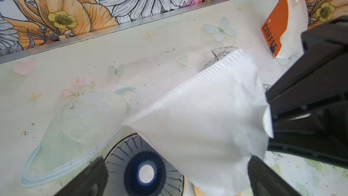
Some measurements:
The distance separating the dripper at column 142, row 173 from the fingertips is 16.3 centimetres.
